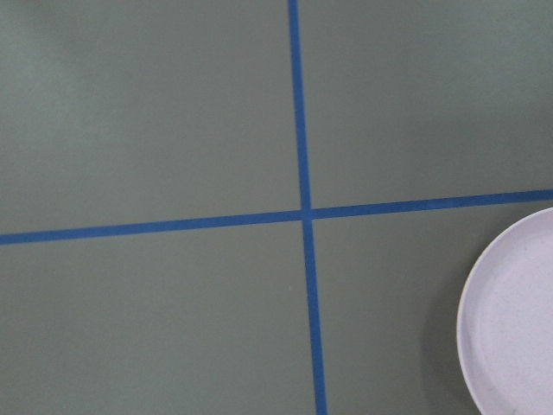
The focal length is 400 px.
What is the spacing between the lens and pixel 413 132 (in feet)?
1.279

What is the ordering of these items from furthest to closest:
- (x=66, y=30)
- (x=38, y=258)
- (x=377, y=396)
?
(x=66, y=30), (x=38, y=258), (x=377, y=396)

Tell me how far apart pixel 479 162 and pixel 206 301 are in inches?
11.46

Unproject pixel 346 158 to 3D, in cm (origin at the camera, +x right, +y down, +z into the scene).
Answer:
(6.8, -5.0, 38.9)

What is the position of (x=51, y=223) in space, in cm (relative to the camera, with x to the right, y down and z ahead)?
(-21.9, 1.3, 39.0)

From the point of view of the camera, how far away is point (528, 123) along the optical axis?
1.271 feet

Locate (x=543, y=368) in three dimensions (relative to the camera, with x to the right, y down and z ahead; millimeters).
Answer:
(238, 142, 357)

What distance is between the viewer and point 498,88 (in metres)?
0.392

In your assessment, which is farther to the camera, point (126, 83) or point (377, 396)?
point (126, 83)

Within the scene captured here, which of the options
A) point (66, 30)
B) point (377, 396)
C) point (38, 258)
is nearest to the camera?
point (377, 396)

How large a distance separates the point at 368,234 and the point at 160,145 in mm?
220

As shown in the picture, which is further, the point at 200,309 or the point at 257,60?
the point at 257,60

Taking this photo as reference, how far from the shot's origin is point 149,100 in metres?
0.402

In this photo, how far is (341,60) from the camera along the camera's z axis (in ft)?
1.313

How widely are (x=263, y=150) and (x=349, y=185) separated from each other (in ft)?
0.297

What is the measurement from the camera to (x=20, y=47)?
0.413 m

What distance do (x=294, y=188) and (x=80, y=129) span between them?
0.724ft

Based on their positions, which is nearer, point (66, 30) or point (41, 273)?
point (41, 273)

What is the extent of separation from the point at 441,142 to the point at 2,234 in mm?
435

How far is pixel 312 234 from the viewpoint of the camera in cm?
38.1

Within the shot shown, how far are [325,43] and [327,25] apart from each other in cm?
2.0

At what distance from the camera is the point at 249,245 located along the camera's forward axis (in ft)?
1.253

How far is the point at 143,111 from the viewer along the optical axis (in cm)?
40.0
